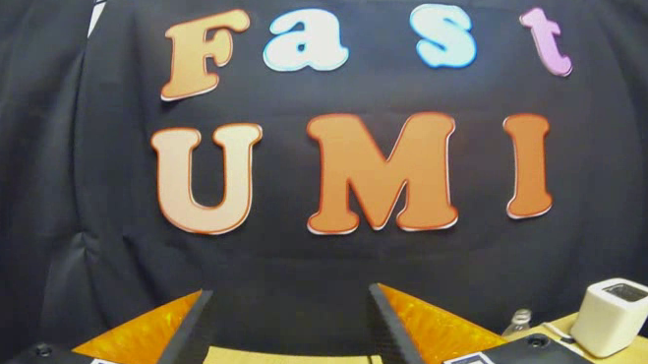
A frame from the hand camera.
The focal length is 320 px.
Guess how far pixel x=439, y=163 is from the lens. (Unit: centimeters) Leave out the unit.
66.0
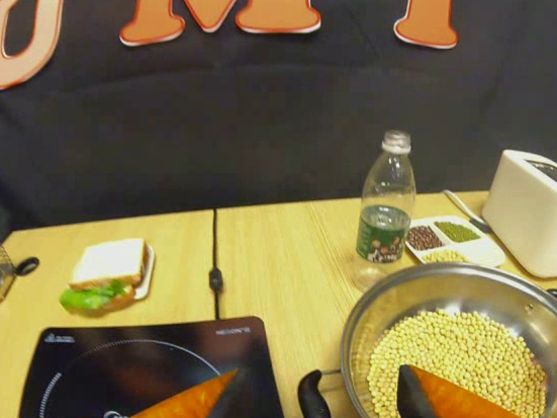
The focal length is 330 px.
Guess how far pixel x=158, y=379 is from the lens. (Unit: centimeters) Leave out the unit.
23.9
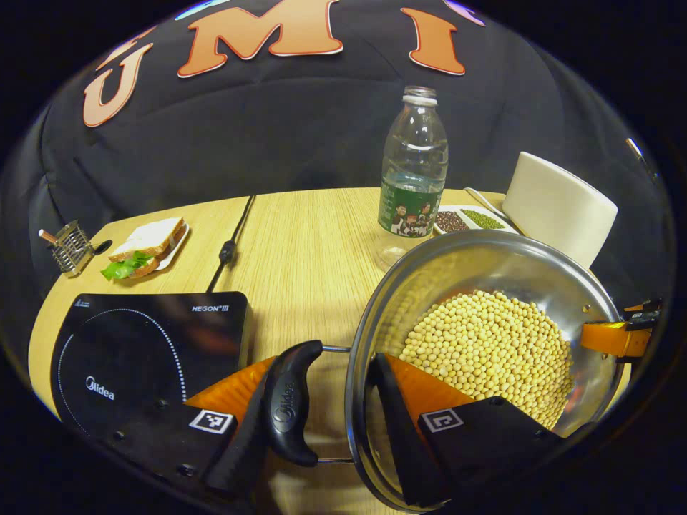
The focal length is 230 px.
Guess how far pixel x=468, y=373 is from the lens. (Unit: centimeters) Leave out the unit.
14.2
